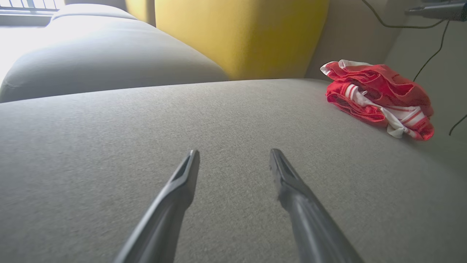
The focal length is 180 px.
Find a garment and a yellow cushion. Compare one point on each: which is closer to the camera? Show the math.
Garment: pixel (372, 93), depth ≈ 31.1 cm
Yellow cushion: pixel (257, 35), depth ≈ 52.9 cm
Comparison: 31.1 < 52.9
Closer: garment
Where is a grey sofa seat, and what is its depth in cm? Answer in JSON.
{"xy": [96, 145], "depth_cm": 16.4}
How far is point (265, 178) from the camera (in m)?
0.16
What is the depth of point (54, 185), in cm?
12.4
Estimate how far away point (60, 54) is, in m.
0.41
